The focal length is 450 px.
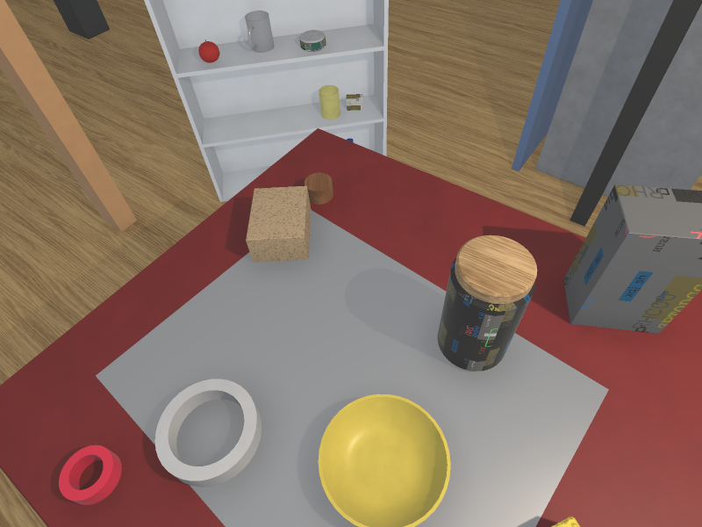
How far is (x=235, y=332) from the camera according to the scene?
1.795 ft

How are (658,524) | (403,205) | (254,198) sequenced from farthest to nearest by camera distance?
(403,205) → (254,198) → (658,524)

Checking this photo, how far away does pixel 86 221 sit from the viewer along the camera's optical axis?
183.0 cm

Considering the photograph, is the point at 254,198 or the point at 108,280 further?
the point at 108,280

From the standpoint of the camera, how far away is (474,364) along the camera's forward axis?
1.579 ft

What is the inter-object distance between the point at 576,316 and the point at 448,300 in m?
0.181

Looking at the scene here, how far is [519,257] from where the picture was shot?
1.344ft

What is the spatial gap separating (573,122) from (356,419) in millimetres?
1598

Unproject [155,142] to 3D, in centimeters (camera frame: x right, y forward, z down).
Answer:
(-92.7, 214.2, -57.3)

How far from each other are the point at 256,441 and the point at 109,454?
5.68 inches

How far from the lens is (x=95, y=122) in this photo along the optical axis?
227.4cm

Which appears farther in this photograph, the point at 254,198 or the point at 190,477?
the point at 254,198

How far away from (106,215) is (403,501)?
1.711 m

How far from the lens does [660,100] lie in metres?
1.443

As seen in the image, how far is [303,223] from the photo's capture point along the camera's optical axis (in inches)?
23.26

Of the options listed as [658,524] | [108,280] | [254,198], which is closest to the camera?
[658,524]

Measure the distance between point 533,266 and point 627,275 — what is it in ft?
0.406

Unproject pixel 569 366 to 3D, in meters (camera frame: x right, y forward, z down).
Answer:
(0.242, 0.499, 0.114)

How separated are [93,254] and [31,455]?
1427 mm

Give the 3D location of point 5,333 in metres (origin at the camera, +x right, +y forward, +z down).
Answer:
(-1.159, 1.514, 0.234)

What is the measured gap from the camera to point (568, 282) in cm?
55.3

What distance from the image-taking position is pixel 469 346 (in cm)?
45.7

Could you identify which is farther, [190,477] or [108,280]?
[108,280]
